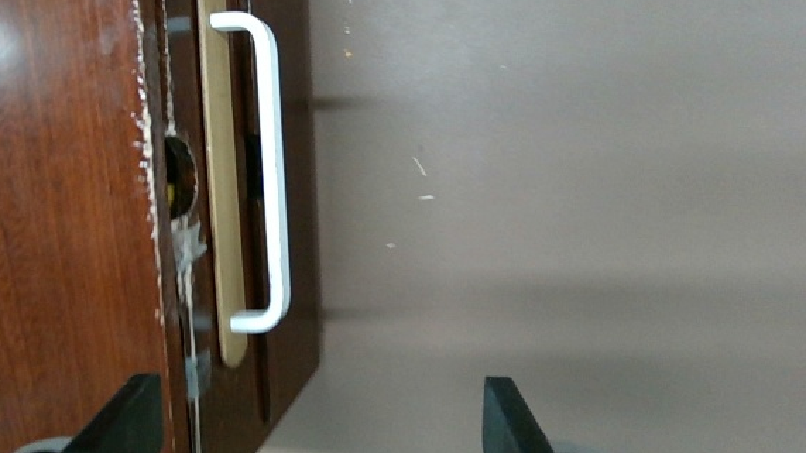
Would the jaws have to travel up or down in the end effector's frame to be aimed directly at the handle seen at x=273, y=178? up
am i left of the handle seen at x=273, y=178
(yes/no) no
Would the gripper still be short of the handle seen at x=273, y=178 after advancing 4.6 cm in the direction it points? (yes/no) yes
